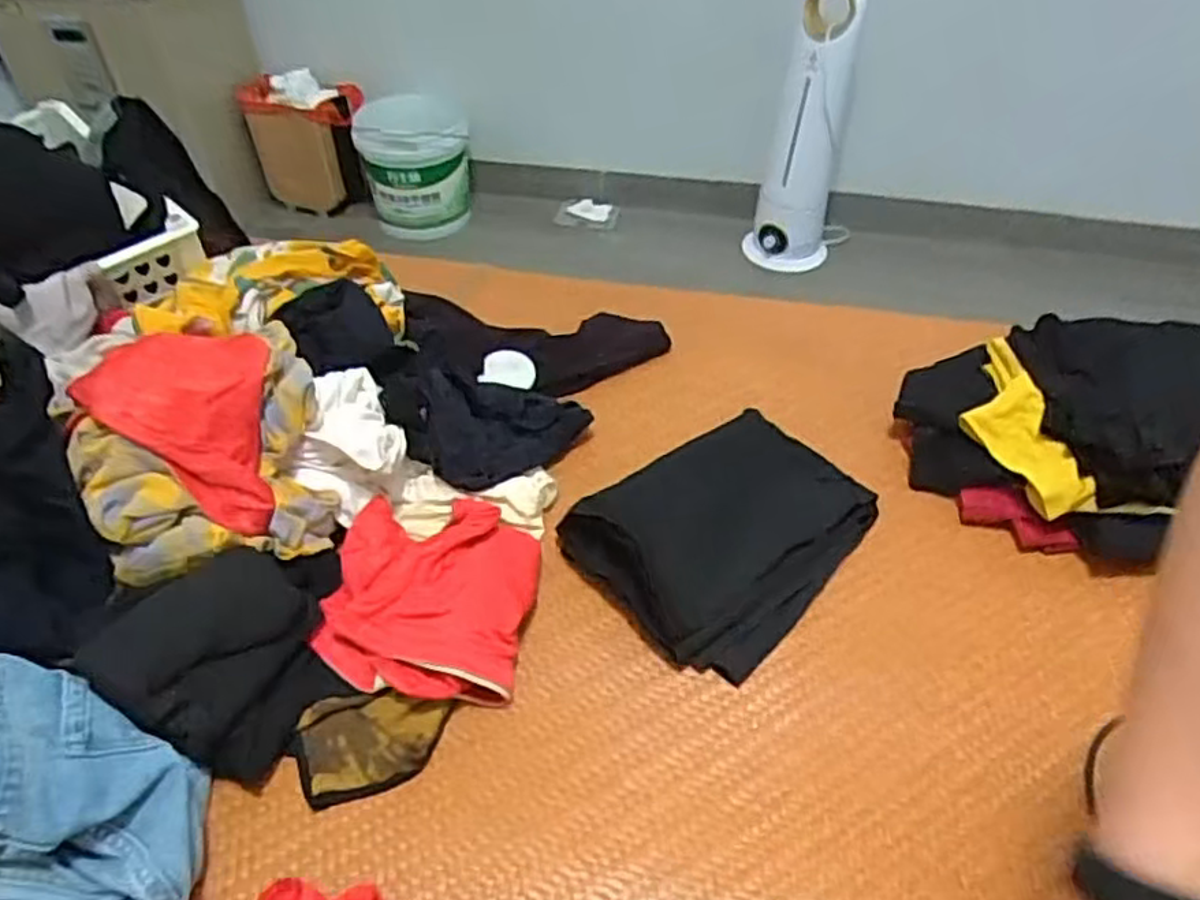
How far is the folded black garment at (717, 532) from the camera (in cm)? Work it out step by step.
Endpoints: (821, 454), (648, 642)
True size ~ 21.7 cm
Size in the image = sqrt((821 - 648)**2 + (642 - 454)**2) = 255 px
Focal length ~ 850 px
Depth = focal length * true size / size in the image = 850 * 21.7 / 255 = 72.3 cm
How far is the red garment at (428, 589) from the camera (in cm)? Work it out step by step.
Endpoints: (323, 600), (536, 599)
True size ~ 17.1 cm
Size in the image = sqrt((536 - 323)**2 + (600 - 599)**2) = 213 px
Depth = focal length * true size / size in the image = 850 * 17.1 / 213 = 68.2 cm
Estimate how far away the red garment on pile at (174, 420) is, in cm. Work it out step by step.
Endpoints: (68, 390), (265, 390)
True size ~ 15.7 cm
Size in the image = 265 - 68 = 197 px
Depth = focal length * true size / size in the image = 850 * 15.7 / 197 = 67.7 cm
